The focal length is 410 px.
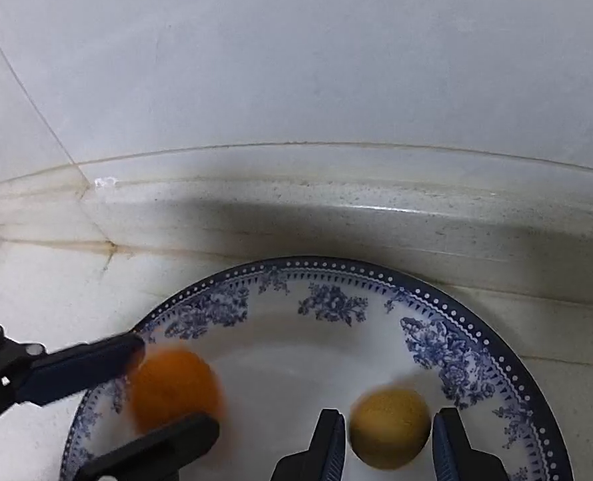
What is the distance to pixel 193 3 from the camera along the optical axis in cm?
12.3

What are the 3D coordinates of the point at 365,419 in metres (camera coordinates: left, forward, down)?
(-0.018, 0.104, 0.049)

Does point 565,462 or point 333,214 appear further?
point 333,214

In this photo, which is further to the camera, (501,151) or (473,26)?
(501,151)

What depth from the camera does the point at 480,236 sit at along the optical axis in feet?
0.467

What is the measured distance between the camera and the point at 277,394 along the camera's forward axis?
15.9cm

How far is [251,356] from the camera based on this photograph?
0.172 m

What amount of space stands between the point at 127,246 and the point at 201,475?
15.7 cm

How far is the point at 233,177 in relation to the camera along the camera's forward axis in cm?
18.5

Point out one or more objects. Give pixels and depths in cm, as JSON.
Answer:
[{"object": "blurred orange", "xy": [176, 396], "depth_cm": 14.4}, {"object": "small yellow-brown fruit", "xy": [389, 428], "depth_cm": 10.1}, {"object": "blue-and-white floral plate", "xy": [329, 306], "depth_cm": 17.0}]

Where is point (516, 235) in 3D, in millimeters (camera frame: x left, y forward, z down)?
(-79, 135, -4)

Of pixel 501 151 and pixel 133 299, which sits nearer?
pixel 501 151

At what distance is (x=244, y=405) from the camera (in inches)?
6.32

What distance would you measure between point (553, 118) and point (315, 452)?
4.75 inches

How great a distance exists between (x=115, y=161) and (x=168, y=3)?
108 mm

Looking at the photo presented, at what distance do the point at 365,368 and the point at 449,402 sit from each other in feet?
0.117

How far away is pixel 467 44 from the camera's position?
0.103 metres

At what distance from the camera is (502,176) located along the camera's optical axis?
13.2 centimetres
